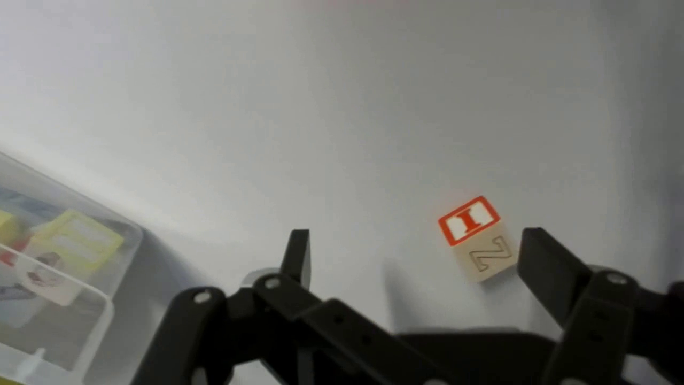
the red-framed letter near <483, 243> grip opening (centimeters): 3.0
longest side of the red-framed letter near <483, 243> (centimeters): 4.3
